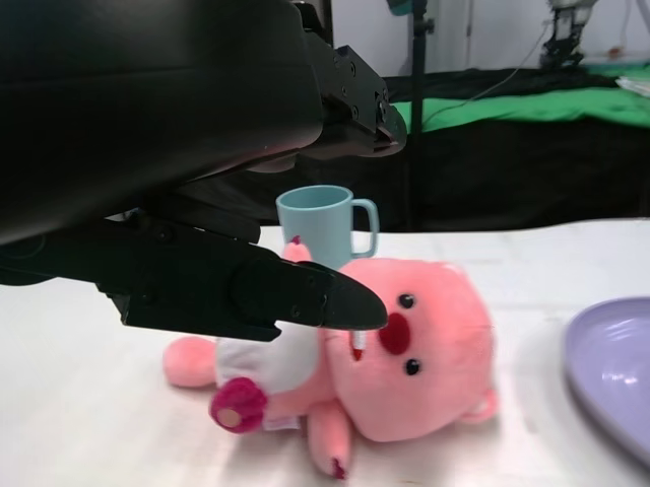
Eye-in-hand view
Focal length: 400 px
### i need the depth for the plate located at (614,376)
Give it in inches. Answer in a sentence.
The plate located at (614,376) has a depth from the camera of 11.9 in.

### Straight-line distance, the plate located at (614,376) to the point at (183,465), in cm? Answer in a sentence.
A straight line from the plate located at (614,376) to the point at (183,465) would be 32.1 cm long.

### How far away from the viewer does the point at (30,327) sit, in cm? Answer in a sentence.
Measured from the camera, the point at (30,327) is 42.4 cm away.

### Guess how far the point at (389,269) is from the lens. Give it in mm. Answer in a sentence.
From where the picture was taken, the point at (389,269) is about 245 mm away.

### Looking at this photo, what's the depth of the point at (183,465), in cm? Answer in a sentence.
The depth of the point at (183,465) is 26.7 cm.

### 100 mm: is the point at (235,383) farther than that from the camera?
Yes

